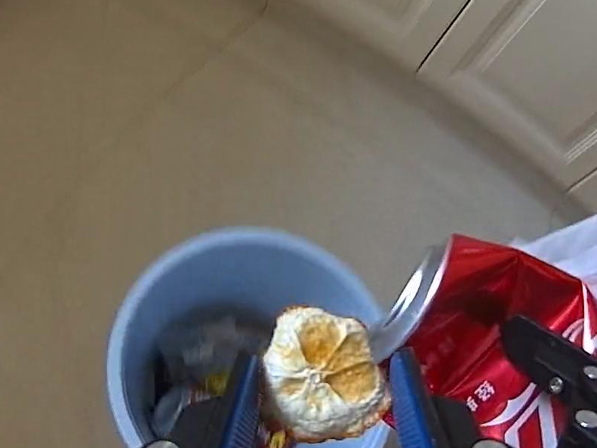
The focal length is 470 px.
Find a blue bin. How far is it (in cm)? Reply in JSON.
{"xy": [138, 347], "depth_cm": 36.5}
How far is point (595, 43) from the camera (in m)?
0.627
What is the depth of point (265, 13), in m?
0.899
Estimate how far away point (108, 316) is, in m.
0.573
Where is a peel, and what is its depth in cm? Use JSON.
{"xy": [323, 378], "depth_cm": 11.7}
